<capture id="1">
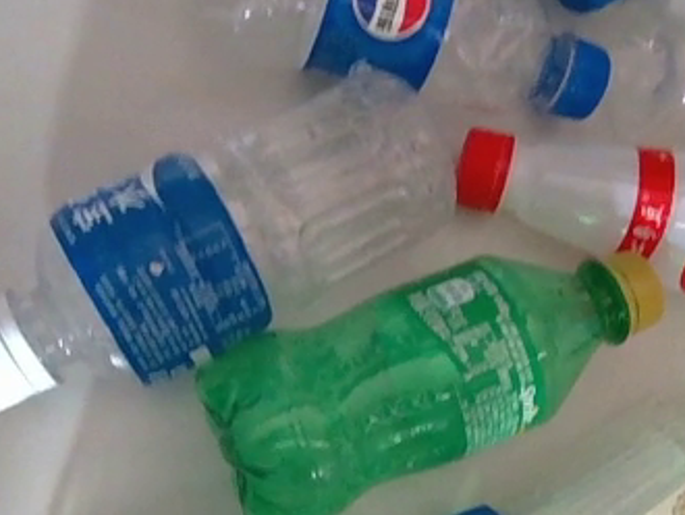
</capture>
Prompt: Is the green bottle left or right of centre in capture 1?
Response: right

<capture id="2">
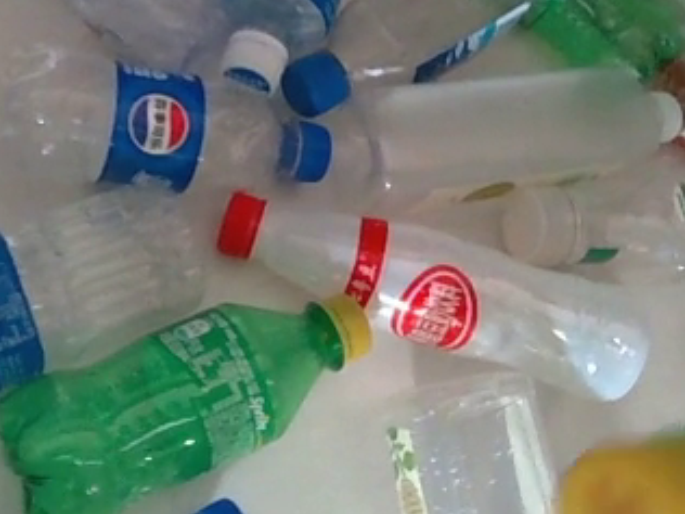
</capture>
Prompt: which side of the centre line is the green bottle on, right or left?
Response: left

